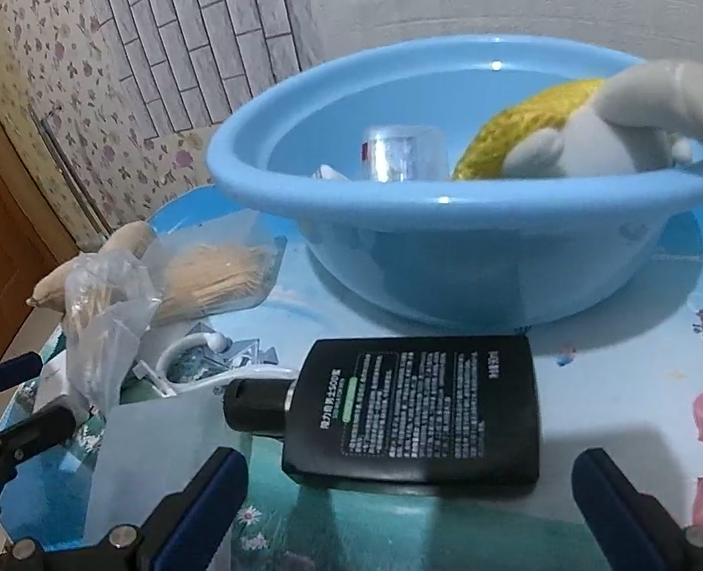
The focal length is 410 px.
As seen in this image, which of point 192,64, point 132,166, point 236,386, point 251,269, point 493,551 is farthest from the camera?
point 132,166

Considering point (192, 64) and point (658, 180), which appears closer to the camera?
point (658, 180)

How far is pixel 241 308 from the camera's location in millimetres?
230

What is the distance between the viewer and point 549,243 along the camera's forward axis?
11.2 cm

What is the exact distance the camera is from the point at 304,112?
0.240 m

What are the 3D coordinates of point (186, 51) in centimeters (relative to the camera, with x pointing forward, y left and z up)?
(79.8, 41.1, 56.5)

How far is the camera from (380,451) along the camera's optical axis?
0.403 ft

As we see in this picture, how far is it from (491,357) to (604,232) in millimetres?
59

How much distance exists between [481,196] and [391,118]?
21.2 cm

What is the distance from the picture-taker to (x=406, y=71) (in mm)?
266

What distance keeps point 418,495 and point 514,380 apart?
53 mm

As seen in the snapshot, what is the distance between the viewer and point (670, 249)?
183 mm

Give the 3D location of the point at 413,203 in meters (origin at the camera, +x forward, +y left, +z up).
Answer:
(0.091, -0.014, 0.019)

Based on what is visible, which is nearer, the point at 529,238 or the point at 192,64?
the point at 529,238

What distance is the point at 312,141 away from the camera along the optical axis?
0.792 ft

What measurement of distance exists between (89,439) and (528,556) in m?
0.230

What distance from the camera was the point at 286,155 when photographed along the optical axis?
0.715 feet

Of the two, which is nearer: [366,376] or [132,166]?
[366,376]

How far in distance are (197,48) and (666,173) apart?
0.993m

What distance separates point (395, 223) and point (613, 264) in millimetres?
89

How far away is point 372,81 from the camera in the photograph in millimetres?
264

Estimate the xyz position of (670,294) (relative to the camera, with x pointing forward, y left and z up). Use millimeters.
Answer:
(161, -161, 0)

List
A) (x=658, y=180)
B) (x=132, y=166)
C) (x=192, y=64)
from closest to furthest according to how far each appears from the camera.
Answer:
(x=658, y=180) → (x=192, y=64) → (x=132, y=166)
